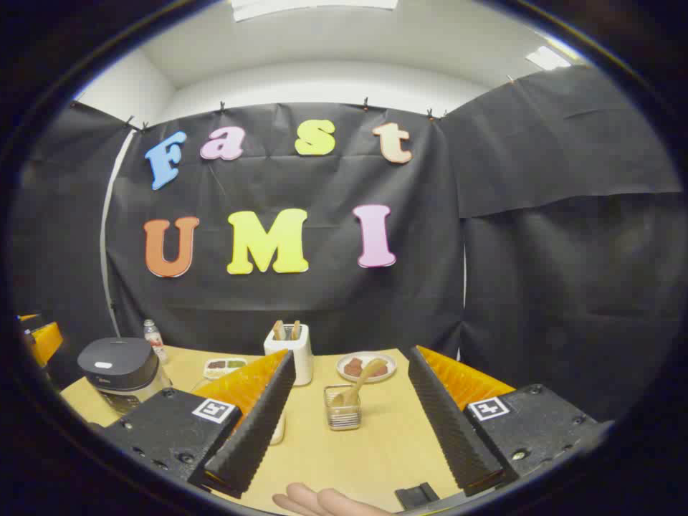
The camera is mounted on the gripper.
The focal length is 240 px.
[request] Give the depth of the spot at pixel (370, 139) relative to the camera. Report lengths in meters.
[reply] I'd estimate 1.076 meters.
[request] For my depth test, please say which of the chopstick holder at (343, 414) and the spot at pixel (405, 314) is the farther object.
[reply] The spot at pixel (405, 314) lies farther out.
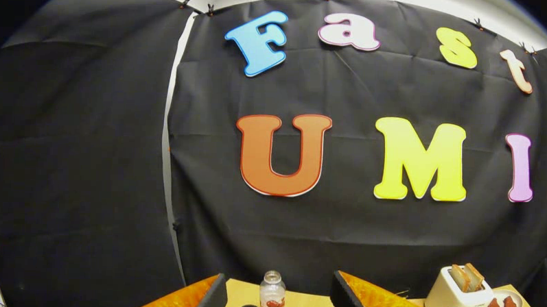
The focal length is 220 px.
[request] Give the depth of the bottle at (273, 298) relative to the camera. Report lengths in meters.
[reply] I'd estimate 0.386 meters.
